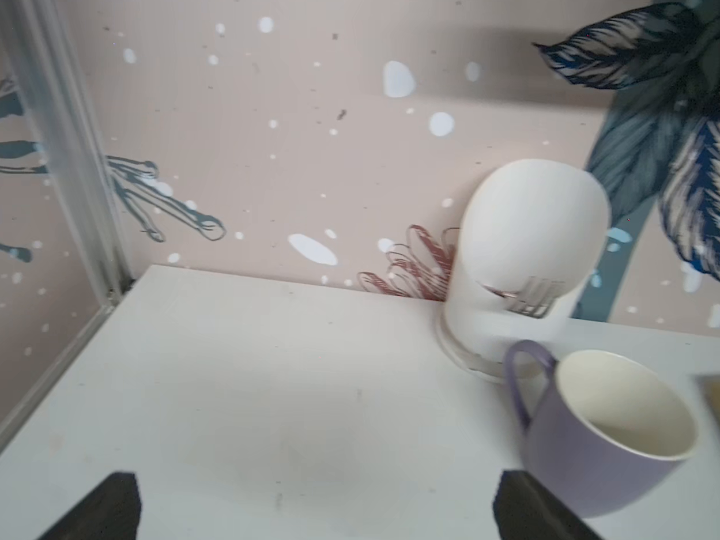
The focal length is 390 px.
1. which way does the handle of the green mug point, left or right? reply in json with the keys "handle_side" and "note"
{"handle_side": "left", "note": "the mug is purple, not green"}
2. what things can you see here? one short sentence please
there's a mug, a white cylindrical holder with a fork in it, and a white surface against a patterned wall.
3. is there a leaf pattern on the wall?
yes, there is
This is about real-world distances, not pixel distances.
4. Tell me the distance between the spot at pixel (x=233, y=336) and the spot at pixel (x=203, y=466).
My estimate is 139 millimetres.
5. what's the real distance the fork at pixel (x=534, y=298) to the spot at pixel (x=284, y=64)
The distance is about 303 millimetres.
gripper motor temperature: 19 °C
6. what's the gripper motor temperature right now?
the gripper motor is at 19 °c.
